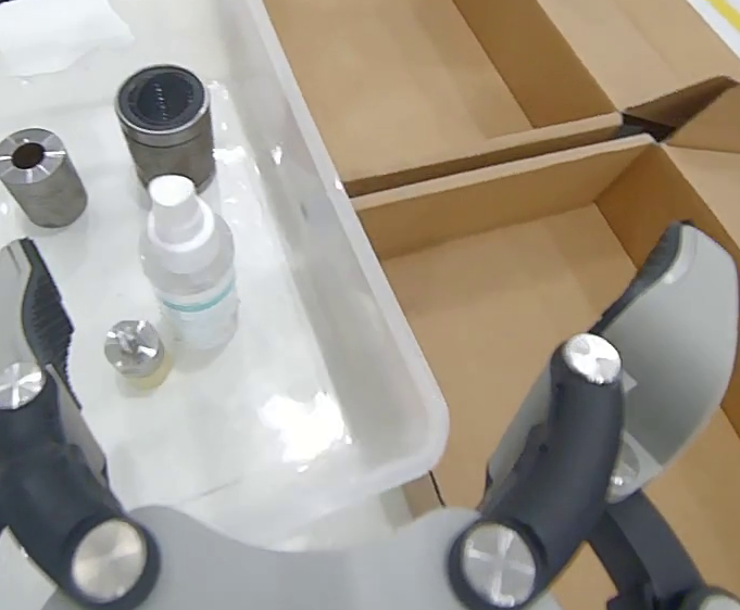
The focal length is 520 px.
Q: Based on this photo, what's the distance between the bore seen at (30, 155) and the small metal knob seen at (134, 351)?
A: 13.2 cm
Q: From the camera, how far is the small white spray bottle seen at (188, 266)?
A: 20.4 cm
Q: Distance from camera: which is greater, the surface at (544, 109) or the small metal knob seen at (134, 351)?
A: the surface at (544, 109)
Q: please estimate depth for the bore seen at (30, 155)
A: 26.7 cm
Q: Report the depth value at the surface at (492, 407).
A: 31.5 cm
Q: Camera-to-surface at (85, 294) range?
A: 29.3 cm
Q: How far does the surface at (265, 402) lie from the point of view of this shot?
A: 29.5 cm
